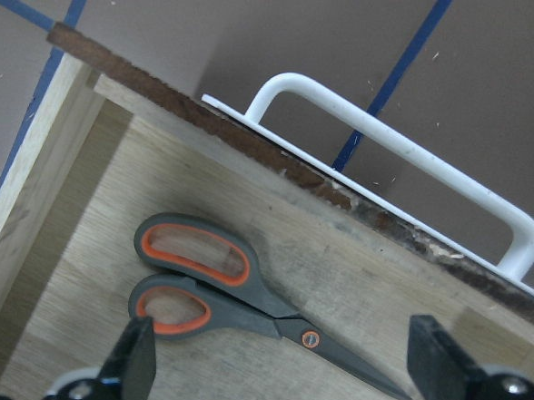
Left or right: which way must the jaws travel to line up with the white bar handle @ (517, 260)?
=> Right
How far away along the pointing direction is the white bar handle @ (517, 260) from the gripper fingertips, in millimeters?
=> Approximately 67 mm
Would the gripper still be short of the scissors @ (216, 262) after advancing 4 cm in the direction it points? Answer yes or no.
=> Yes
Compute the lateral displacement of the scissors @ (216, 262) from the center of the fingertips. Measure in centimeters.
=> 3.4 cm left
